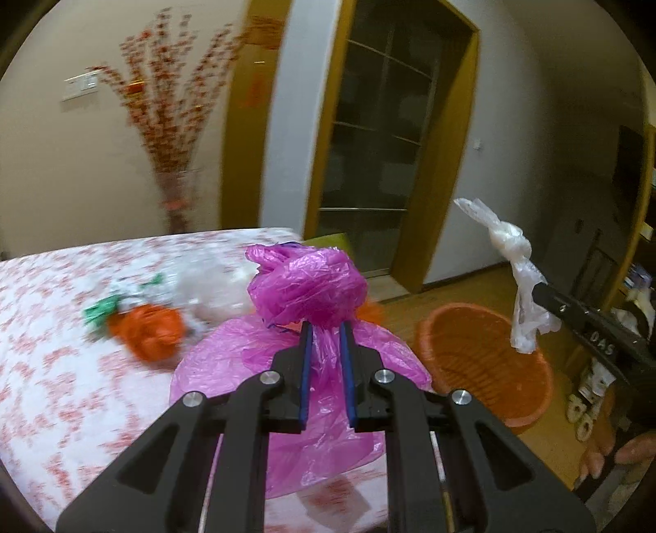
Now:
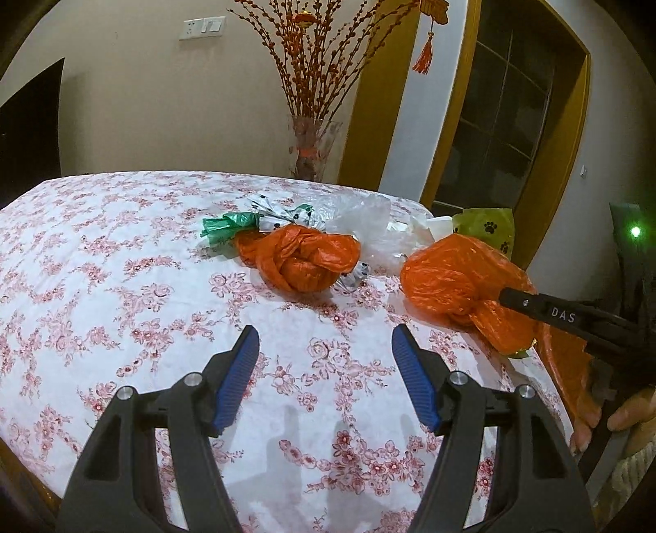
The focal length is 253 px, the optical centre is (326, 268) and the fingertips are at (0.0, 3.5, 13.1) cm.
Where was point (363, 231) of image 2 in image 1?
[201, 293]
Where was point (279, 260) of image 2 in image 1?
[134, 339]
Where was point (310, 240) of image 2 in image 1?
[150, 319]
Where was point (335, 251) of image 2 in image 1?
[167, 326]
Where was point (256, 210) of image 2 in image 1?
[117, 294]
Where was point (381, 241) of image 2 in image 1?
[219, 296]
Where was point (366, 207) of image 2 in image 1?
[202, 270]
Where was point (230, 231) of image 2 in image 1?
[103, 316]
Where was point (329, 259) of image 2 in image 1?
[163, 334]
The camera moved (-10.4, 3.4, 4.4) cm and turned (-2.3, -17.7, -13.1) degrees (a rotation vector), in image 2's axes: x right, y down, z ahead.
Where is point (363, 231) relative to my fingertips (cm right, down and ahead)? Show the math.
In image 1: (201, 293)
Lens distortion: too large to triangulate
Depth by eye ~ 27.3 cm
Right of the camera = (x - centre x) * depth / focal length = (363 - 326) * 27.3 / 253 = 4.0 cm
Down from the camera = (y - centre y) * depth / focal length = (231 - 268) * 27.3 / 253 = -4.0 cm
Offset = (right, down, depth) - fingertips = (4.0, -4.0, 27.3) - (0.0, 3.5, 13.1) = (4.0, -7.5, 14.2) cm
Between the fingers? no
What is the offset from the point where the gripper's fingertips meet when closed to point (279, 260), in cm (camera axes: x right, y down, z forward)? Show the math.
In image 1: (134, 339)
Lens distortion: too large to triangulate
Depth by eye ~ 21.6 cm
Right of the camera = (x - centre x) * depth / focal length = (279 - 326) * 21.6 / 253 = -4.0 cm
Down from the camera = (y - centre y) * depth / focal length = (260 - 268) * 21.6 / 253 = -0.7 cm
Offset = (right, down, depth) - fingertips = (-4.0, -0.7, 21.6) - (0.0, 3.5, 13.1) = (-4.0, -4.2, 8.5) cm
Between the fingers? no
